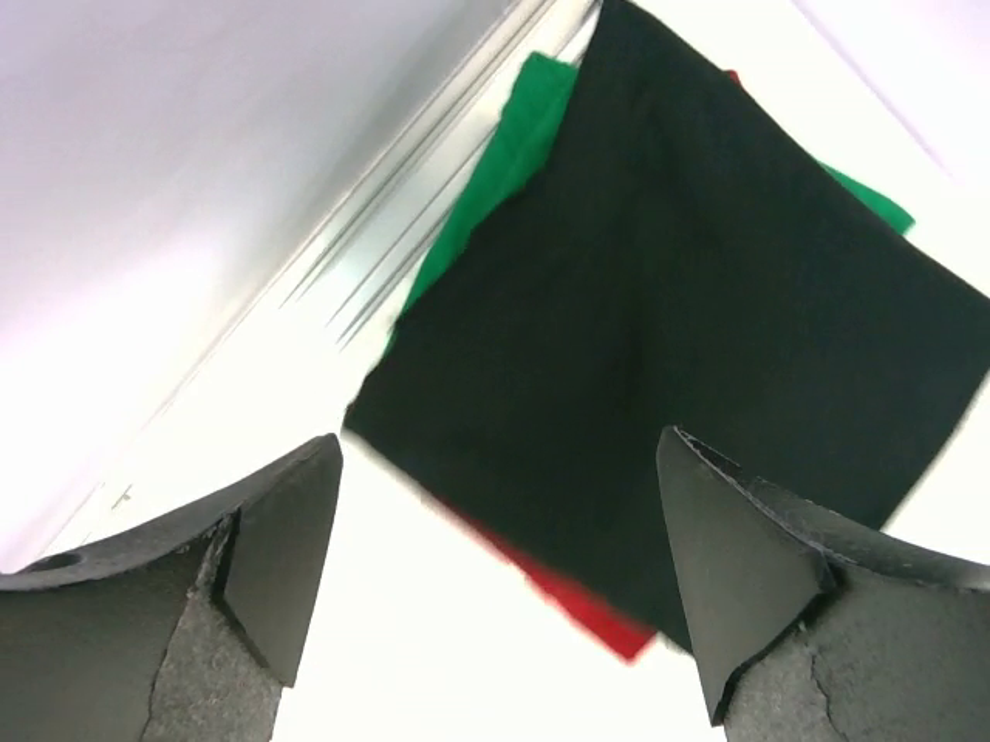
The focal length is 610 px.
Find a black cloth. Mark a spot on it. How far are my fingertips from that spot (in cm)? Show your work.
Where the fingertips would meet: at (496, 449), depth: about 14.9 cm
Black cloth: at (682, 274), depth: about 28.8 cm
Forward = object depth - fingertip depth = 28.8 - 14.9 = 13.9 cm
Right of the fingertips: about 8.7 cm
Down from the fingertips: about -6.6 cm
Total distance = sqrt(forward^2 + right^2 + down^2) = sqrt(13.9^2 + 8.7^2 + (-6.6)^2) = 17.7 cm
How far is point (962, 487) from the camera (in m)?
0.39
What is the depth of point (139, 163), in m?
0.24
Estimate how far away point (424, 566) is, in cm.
33.2
